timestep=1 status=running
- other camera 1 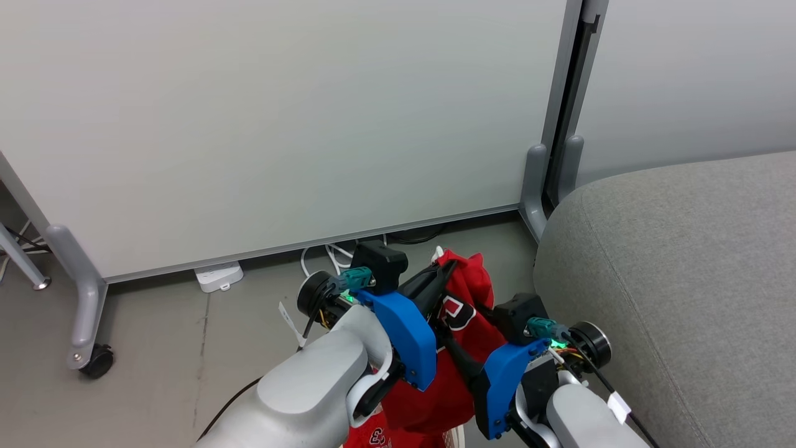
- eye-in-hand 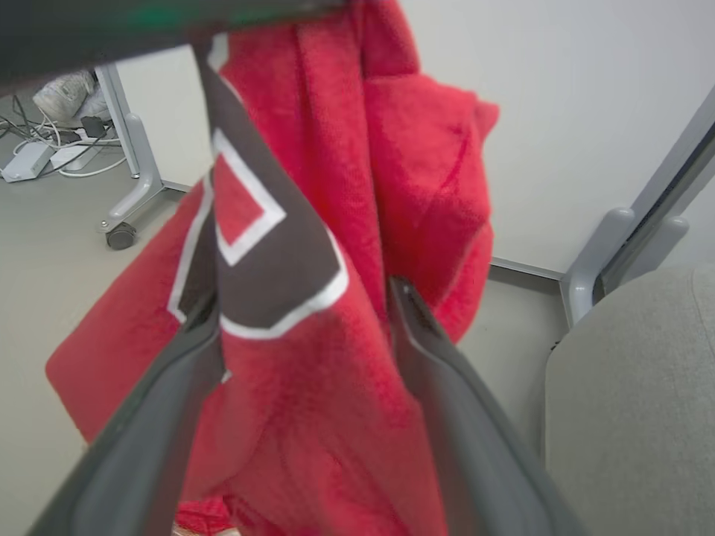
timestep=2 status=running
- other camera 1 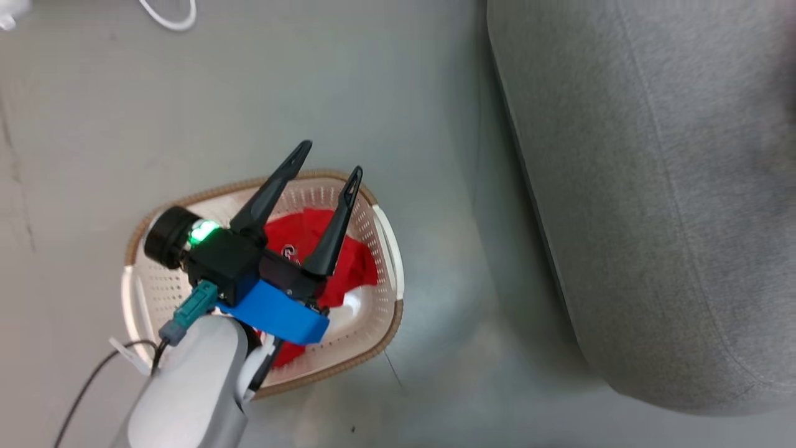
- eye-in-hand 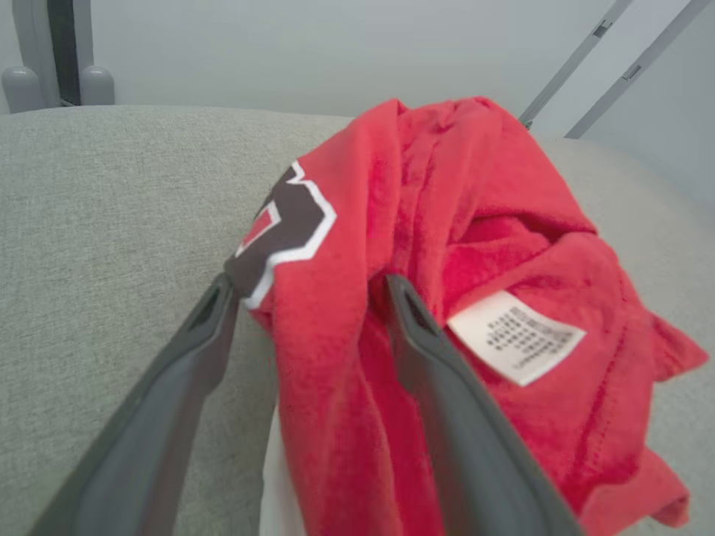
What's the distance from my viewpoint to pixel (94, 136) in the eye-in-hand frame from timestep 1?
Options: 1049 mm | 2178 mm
1049 mm
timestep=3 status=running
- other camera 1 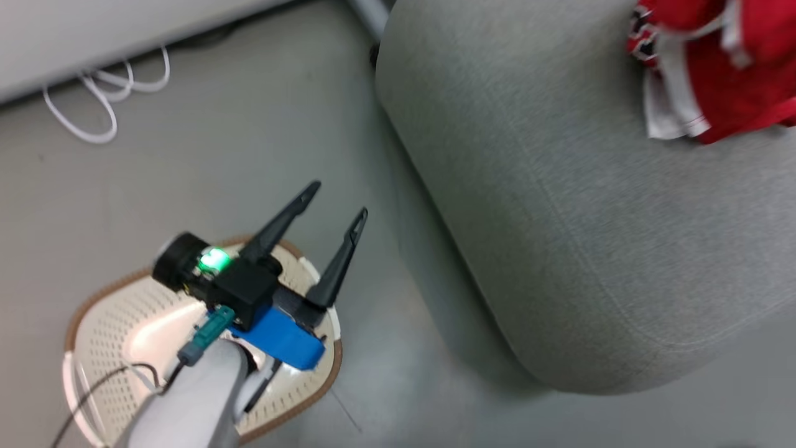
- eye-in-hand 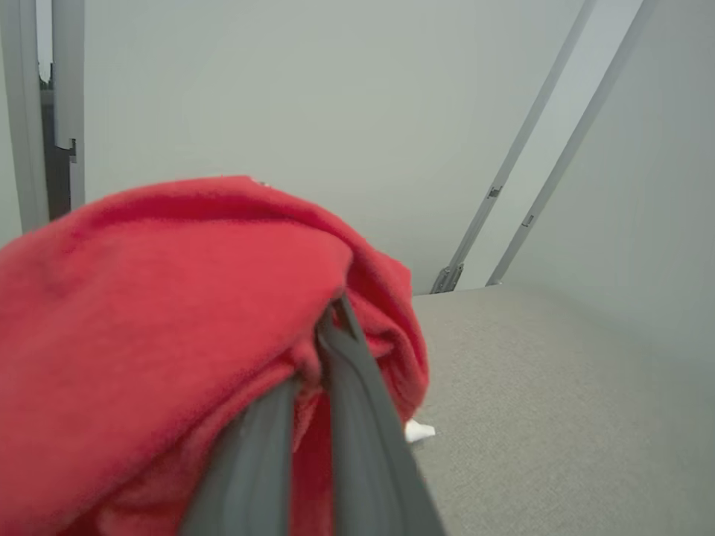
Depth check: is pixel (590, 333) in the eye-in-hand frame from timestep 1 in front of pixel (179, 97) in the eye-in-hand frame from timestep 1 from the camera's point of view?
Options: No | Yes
Yes
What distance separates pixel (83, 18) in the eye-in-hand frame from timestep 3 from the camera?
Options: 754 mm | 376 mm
376 mm
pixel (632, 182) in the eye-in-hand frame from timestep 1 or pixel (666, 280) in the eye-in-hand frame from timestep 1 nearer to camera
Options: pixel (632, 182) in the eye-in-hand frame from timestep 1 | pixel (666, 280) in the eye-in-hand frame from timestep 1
pixel (666, 280) in the eye-in-hand frame from timestep 1
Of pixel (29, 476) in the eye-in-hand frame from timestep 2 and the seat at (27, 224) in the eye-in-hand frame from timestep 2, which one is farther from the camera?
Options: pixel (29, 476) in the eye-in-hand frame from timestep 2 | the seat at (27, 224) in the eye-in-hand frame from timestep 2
the seat at (27, 224) in the eye-in-hand frame from timestep 2
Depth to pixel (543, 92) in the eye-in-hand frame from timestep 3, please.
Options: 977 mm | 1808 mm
977 mm
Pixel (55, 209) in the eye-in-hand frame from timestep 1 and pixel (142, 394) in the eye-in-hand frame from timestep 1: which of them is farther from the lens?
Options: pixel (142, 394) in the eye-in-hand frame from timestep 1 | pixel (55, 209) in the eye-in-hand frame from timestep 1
pixel (55, 209) in the eye-in-hand frame from timestep 1
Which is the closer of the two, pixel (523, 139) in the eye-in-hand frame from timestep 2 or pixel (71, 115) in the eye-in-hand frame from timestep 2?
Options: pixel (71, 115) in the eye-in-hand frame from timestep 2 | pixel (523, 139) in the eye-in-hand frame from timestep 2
pixel (523, 139) in the eye-in-hand frame from timestep 2
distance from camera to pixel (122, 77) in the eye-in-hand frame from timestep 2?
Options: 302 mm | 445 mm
445 mm
